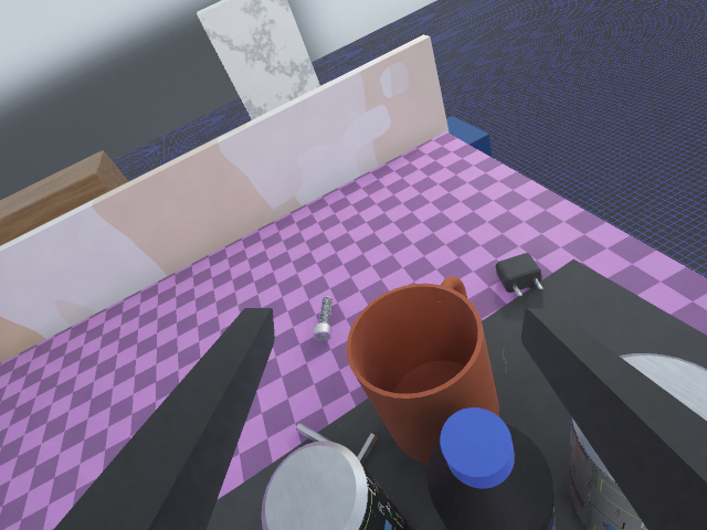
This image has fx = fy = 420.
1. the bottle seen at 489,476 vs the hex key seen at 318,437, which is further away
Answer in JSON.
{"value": "hex key"}
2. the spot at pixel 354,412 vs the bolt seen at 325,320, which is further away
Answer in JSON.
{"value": "bolt seen at 325,320"}
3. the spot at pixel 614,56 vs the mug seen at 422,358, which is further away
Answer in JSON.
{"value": "spot at pixel 614,56"}
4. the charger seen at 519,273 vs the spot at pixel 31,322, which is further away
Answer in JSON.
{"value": "spot at pixel 31,322"}
